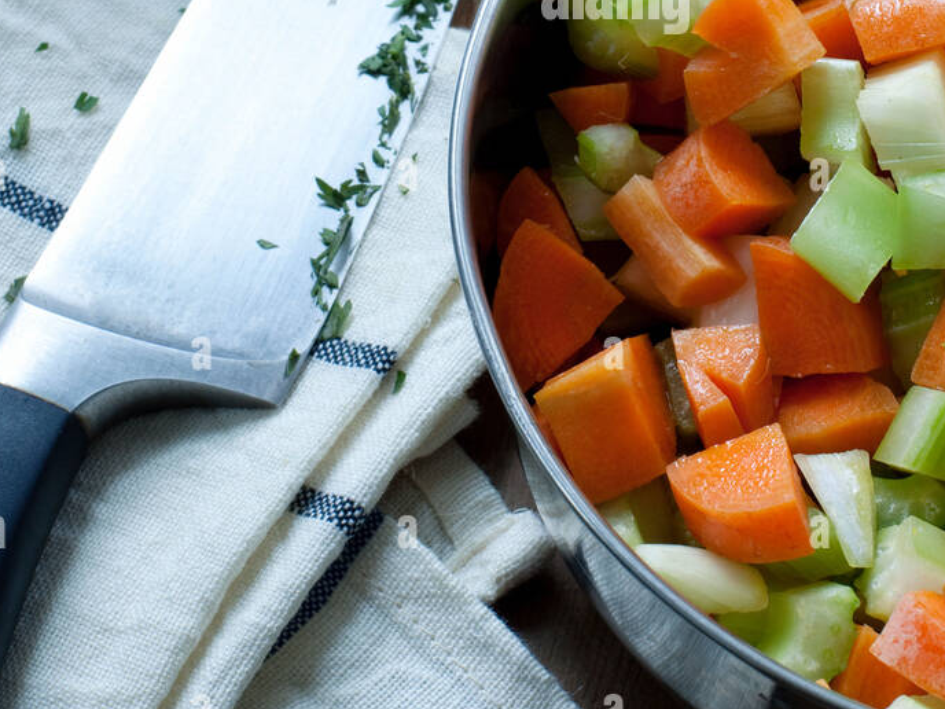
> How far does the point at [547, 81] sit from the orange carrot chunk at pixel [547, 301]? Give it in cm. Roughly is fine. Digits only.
6
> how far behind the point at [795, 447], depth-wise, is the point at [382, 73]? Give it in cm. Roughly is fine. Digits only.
8
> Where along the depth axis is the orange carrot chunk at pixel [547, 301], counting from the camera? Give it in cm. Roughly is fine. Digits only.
53
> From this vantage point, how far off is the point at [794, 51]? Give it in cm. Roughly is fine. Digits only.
52
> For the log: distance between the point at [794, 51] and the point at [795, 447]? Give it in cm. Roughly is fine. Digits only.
8
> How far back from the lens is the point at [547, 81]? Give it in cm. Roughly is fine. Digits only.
56
